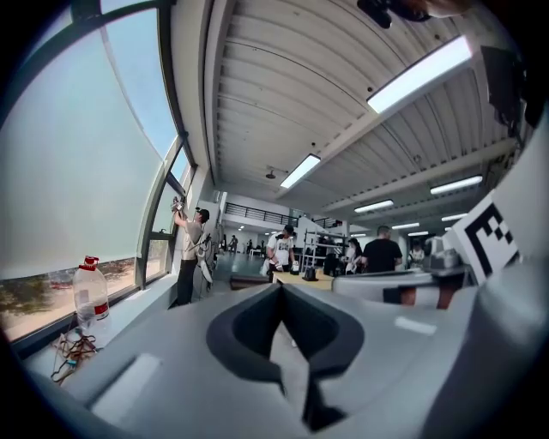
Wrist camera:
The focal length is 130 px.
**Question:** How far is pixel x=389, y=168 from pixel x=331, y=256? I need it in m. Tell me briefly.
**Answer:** The real-world distance between pixel x=389, y=168 and pixel x=331, y=256 is approximately 2.5m.

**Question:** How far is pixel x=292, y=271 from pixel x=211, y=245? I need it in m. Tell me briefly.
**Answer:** The real-world distance between pixel x=292, y=271 and pixel x=211, y=245 is approximately 1.6m.

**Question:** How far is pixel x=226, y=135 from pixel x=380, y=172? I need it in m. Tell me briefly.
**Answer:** The real-world distance between pixel x=226, y=135 and pixel x=380, y=172 is approximately 3.0m.

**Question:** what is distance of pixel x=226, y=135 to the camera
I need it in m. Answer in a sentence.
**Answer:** Relative to the camera, pixel x=226, y=135 sits at a depth of 1.9m.

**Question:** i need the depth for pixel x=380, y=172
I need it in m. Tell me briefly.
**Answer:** Pixel x=380, y=172 is at a depth of 2.2m.

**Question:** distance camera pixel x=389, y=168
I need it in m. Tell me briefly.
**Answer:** The scene depth at pixel x=389, y=168 is 2.0m.

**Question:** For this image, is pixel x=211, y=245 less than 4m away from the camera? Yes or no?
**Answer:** Yes

